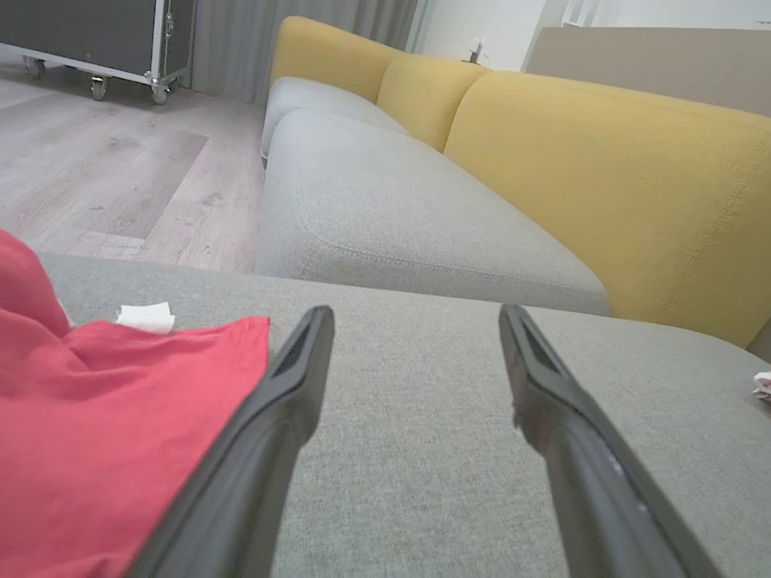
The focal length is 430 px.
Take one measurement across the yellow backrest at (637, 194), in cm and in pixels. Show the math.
Actual span ≈ 41.9 cm
Edge pixels: (612, 305), (661, 96)
Span in pixels = √((661 − 612)² + (305 − 96)²) = 215 px
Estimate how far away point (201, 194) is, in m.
1.372
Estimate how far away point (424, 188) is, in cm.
78.6
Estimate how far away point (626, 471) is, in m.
0.064
